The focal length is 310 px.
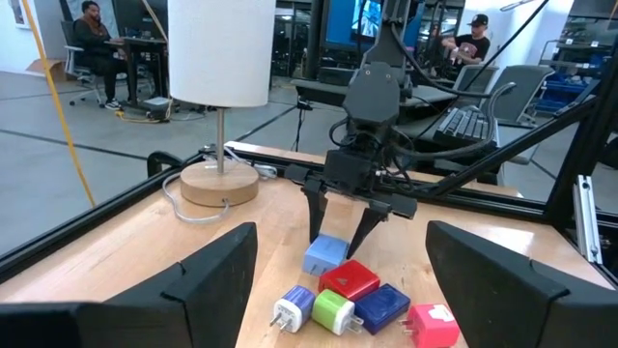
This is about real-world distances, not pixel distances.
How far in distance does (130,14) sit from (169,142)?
216.2 centimetres

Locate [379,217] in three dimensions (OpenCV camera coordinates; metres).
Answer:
(0.086, 0.050, 0.392)

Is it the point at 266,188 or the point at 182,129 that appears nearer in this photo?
the point at 266,188

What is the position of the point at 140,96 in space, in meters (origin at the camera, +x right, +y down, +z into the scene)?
(-2.531, -1.197, 4.594)

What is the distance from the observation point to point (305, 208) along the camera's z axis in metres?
0.554

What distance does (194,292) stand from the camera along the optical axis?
0.208 ft

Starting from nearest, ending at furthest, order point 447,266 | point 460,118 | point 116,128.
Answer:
point 447,266
point 460,118
point 116,128

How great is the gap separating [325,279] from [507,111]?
5.368 ft

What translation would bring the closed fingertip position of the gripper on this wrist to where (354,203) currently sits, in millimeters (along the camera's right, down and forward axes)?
(71, 30, 480)

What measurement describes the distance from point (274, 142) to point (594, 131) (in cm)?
316.3

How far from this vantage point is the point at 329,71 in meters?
1.098

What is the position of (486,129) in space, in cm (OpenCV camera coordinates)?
(50.0, -13.8, 89.0)

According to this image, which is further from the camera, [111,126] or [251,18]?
[111,126]

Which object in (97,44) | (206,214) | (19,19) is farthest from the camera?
(19,19)

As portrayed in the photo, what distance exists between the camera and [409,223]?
0.540 m

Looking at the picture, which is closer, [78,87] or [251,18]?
[251,18]

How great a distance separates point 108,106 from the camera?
445.1cm

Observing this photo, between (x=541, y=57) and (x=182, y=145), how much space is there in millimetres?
4984

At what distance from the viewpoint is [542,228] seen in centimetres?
57.0

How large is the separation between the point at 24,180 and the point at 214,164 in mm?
2610

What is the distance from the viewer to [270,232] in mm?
472

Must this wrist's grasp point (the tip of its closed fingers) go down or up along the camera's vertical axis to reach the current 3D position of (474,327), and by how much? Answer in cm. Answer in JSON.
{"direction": "down", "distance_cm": 2.0}

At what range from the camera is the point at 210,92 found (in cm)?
45.3

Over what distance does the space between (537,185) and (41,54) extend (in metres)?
3.650

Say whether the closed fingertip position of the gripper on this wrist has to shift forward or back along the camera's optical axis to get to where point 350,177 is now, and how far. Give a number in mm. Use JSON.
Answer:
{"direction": "forward", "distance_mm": 255}

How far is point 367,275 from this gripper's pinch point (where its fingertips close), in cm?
27.3

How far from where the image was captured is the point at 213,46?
1.420 ft
